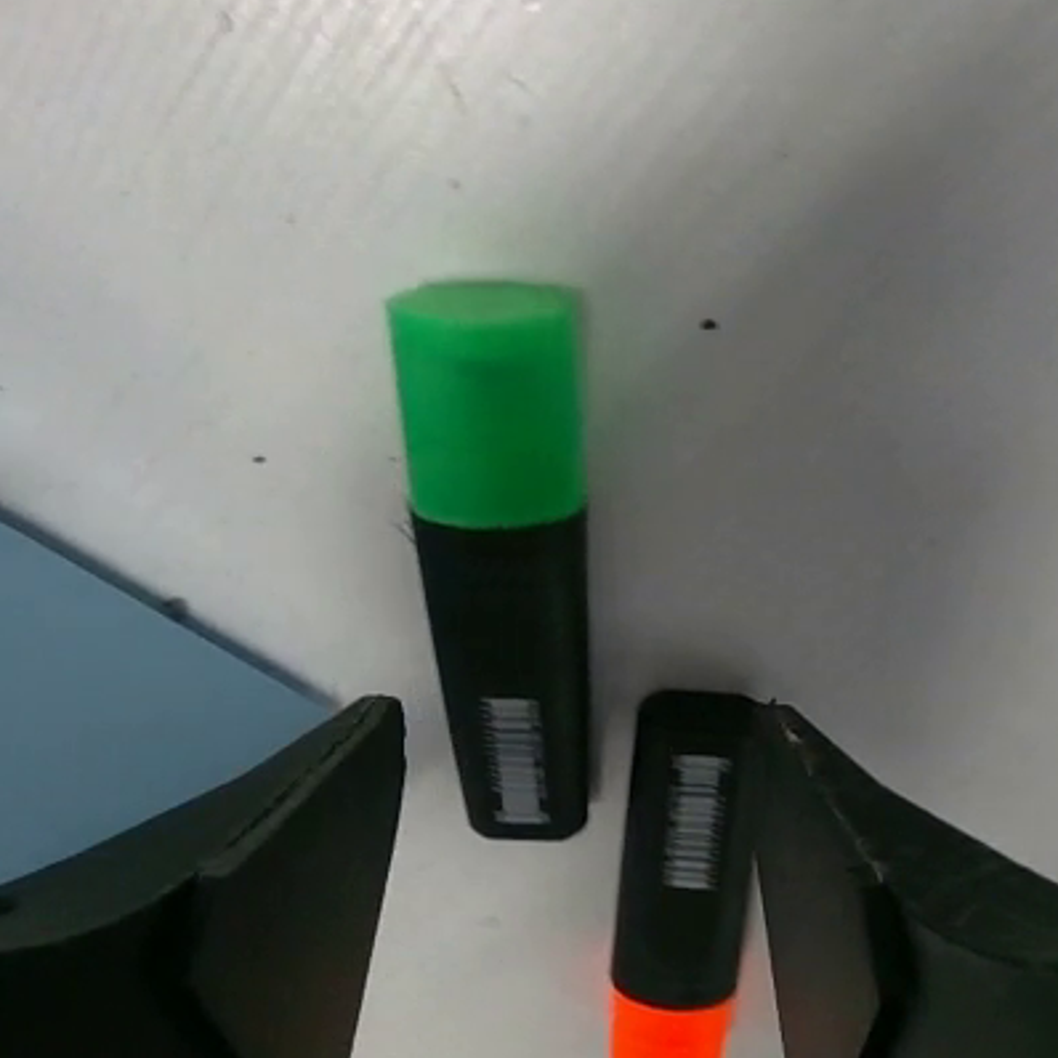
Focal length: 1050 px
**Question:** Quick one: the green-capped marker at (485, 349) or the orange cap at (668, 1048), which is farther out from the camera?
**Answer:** orange cap

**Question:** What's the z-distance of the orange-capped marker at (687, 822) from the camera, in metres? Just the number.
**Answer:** 0.194

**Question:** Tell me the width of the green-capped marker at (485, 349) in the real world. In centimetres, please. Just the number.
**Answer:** 2.5

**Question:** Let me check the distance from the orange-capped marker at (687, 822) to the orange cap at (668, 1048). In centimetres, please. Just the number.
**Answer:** 6.5

